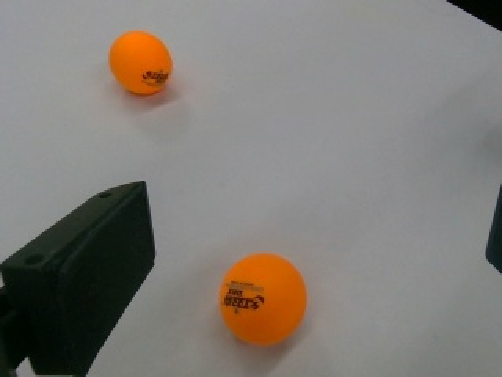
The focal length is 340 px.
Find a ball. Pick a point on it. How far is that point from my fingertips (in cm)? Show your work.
Where the fingertips would meet: at (314, 194), depth: about 11.2 cm
Ball: at (262, 289), depth: about 14.0 cm
Forward = object depth - fingertip depth = 14.0 - 11.2 = 2.8 cm
Right of the fingertips: about -1.9 cm
Down from the fingertips: about 3.9 cm
Distance = sqrt(forward^2 + right^2 + down^2) = sqrt(2.8^2 + (-1.9)^2 + 3.9^2) = 5.2 cm
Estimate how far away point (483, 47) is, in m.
0.368
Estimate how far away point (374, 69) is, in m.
0.311
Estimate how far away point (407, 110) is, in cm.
28.7
